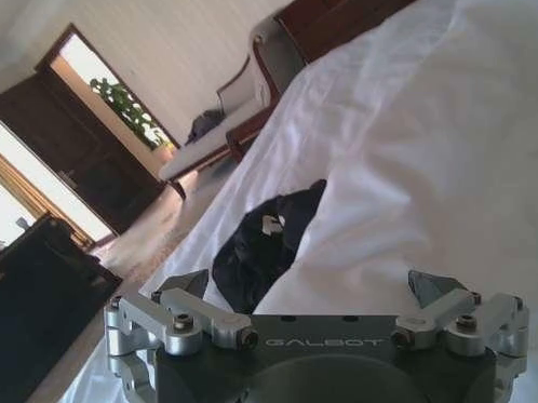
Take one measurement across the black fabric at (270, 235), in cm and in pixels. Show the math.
True size ≈ 20.7 cm
Edge pixels: (225, 298), (304, 190)
Size in pixels = √((304 - 225)² + (298 - 190)²) = 134 px
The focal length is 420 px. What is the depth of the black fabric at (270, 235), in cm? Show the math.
Distance from the camera = focal length × true size / size in pixels = 420 × 20.7 / 134 = 64.9 cm
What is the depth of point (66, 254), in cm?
333.7
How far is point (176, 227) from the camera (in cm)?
368.6
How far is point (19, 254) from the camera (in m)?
3.02
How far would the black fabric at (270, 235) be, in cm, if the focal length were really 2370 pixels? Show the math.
Distance from the camera = focal length × true size / size in pixels = 2370 × 20.7 / 134 = 366.1 cm
